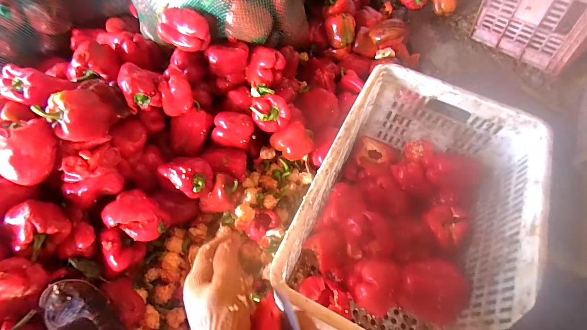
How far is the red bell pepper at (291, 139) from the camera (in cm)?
76.5
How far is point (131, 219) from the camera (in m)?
0.572
